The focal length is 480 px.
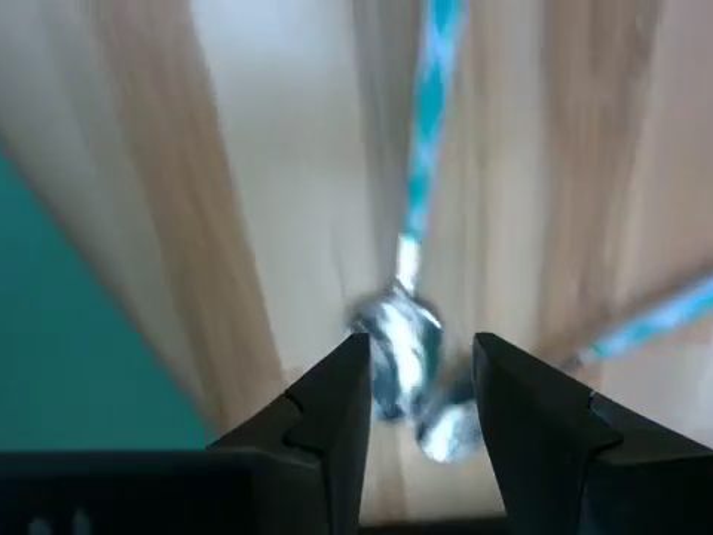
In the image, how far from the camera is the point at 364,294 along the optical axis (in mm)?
178

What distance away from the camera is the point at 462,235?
165 millimetres

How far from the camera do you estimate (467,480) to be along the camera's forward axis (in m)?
0.226

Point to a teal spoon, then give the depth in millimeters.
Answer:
(412, 299), 178 millimeters

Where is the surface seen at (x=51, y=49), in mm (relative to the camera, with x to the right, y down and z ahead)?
(-88, -63, 142)

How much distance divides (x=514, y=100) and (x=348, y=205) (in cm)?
6.2

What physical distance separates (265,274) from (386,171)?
0.057m

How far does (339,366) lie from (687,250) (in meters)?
0.147

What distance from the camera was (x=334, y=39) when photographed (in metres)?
0.138

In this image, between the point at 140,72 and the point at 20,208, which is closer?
the point at 140,72

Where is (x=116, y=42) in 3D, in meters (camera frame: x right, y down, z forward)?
(-0.069, -0.064, 0.141)

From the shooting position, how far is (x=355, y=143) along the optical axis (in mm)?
152

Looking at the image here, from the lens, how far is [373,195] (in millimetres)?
160

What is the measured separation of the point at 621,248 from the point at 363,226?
0.092 m

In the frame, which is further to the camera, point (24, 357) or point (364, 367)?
point (24, 357)

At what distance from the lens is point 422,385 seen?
0.193 meters

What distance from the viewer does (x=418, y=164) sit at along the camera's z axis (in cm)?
15.2

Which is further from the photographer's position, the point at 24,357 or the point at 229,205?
the point at 24,357
